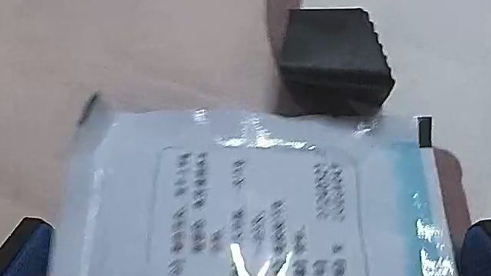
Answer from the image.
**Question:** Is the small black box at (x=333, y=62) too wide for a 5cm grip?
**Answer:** No

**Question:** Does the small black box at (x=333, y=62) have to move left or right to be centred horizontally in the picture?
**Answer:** left

